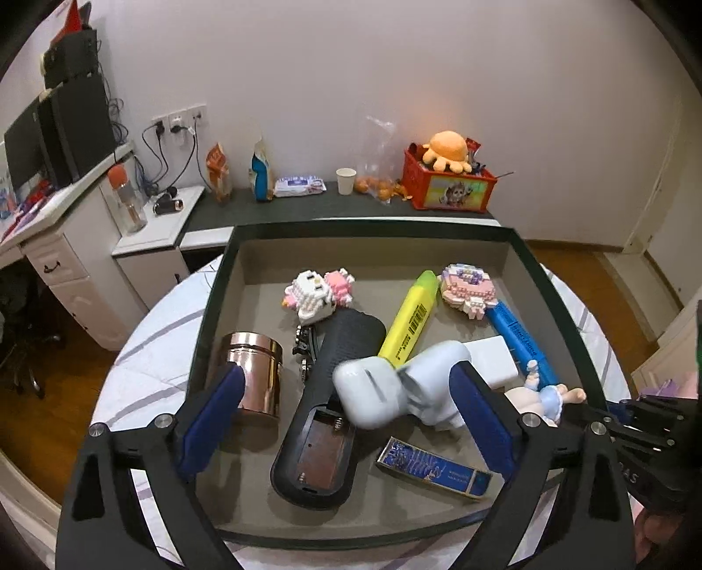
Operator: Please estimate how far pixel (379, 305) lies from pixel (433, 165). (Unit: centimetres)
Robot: It comes to 83.4 centimetres.
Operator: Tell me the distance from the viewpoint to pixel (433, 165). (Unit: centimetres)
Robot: Pixel (433, 165) sits about 86.9 centimetres away.
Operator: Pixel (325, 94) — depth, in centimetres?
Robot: Roughly 78.9 centimetres from the viewpoint.
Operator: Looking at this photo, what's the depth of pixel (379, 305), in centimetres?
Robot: Its depth is about 23.9 centimetres.
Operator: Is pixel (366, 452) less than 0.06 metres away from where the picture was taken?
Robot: No
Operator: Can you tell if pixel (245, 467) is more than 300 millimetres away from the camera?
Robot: No
